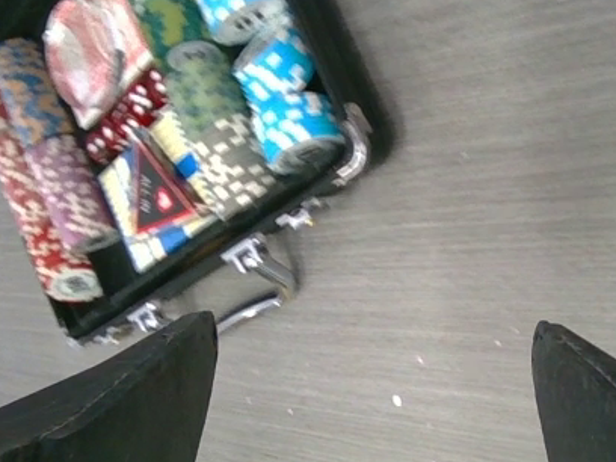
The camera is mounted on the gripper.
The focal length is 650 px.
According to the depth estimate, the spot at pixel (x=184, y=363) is 0.131 meters from the camera.
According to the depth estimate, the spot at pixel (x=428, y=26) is 0.289 meters from the camera.
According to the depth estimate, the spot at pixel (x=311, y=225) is 0.354 meters from the camera.
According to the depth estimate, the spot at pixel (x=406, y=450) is 0.337 meters from the camera.
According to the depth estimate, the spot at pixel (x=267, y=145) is 0.302 meters from the camera.
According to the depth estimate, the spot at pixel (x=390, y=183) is 0.316 meters from the camera.
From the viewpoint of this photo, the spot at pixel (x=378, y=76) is 0.311 meters away.
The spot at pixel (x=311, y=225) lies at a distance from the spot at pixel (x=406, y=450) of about 0.130 meters.
